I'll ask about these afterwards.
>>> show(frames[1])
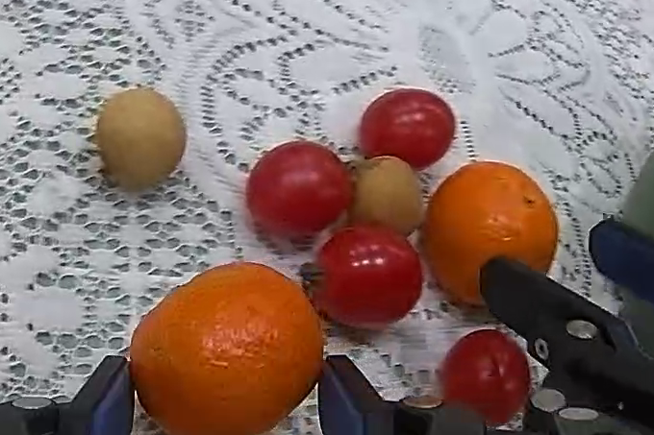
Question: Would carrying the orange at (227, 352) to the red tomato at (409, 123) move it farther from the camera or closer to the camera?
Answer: Farther

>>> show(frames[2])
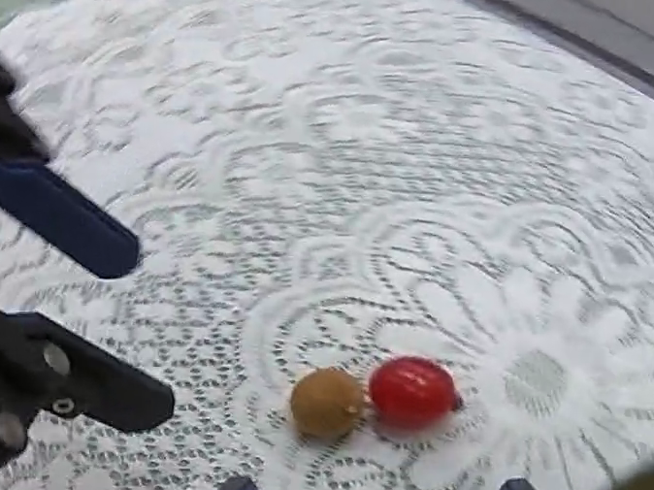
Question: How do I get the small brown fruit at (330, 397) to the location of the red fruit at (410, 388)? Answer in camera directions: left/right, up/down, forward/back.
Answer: 3.1 cm right, 0.3 cm up and 0.4 cm forward

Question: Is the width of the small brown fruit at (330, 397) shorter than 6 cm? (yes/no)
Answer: Yes

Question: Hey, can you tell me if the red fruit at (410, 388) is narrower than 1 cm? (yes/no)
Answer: No

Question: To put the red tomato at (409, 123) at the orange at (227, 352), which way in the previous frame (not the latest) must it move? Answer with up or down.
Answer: Down

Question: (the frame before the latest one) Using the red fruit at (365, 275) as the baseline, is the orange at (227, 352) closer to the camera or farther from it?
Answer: Closer

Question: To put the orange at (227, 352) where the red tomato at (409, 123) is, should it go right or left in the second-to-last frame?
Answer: Right

